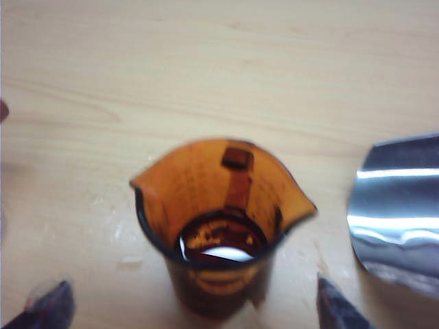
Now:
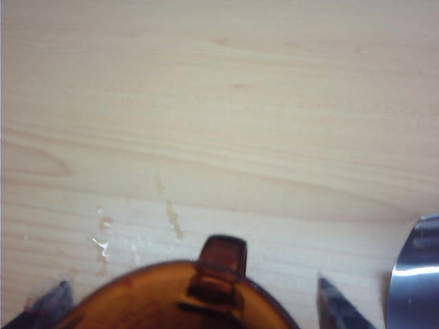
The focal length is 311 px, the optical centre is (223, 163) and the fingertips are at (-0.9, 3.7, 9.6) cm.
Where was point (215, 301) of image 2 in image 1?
[237, 167]
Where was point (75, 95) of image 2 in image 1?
[116, 66]
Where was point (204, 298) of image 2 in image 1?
[231, 165]
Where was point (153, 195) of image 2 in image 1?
[184, 136]
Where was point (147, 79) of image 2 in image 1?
[173, 55]
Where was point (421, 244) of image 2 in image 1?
[376, 156]
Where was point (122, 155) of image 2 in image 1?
[158, 110]
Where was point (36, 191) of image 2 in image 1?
[96, 133]
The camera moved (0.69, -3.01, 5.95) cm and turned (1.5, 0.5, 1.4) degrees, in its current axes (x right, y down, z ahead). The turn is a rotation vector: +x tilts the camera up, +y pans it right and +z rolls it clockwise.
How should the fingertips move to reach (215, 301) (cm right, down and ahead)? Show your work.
Match in image 1: (237, 167)
Lens distortion: small
Corrected for the turn = (237, 167) rotated by (-1.5, -0.5, -1.4) degrees = (234, 175)
Shift in y = 175 - 301 = -126 px
Pixels from centre = 175 - 163 = 12 px
Depth = (focal length * move down - pixels from centre * move ahead) / shift = (311 * (-3.01) - 12 * 5.95) / (-126) = (-936.11 - 71.4) / (-126) = -1007.51 / (-126) = 8.0 cm
Right of the camera = (x - centre x) * depth / focal length = (215 - 223) * 8.0 / 311 = -0.2 cm
Down from the camera = (y - centre y) * depth / focal length = (301 - 163) * 8.0 / 311 = 3.5 cm
Offset = (right, down, depth) - fingertips = (-0.2, 3.5, 8.0) - (-0.9, 3.7, 9.6) = (0.7, -0.2, -1.6) cm
Between the fingers? yes
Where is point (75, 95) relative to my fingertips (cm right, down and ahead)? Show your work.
Match in image 1: (116, 66)
Lens distortion: small
Corrected for the turn = (116, 66) rotated by (-1.5, -0.5, -1.4) degrees = (112, 77)
Shift in x = 112 - 75 = 37 px
Pixels from centre = 112 - 223 = -111 px
Depth = (focal length * move right - pixels from centre * move ahead) / shift = (311 * 0.69 - (-111) * 5.95) / 37 = (214.59 - (-660.45)) / 37 = 875.04 / 37 = 23.6 cm
Right of the camera = (x - centre x) * depth / focal length = (75 - 223) * 23.6 / 311 = -11.2 cm
Down from the camera = (y - centre y) * depth / focal length = (95 - 163) * 23.6 / 311 = -5.2 cm
Offset = (right, down, depth) - fingertips = (-11.2, -5.2, 23.6) - (-0.9, 3.7, 9.6) = (-10.3, -8.9, 14.0) cm
Between the fingers? no
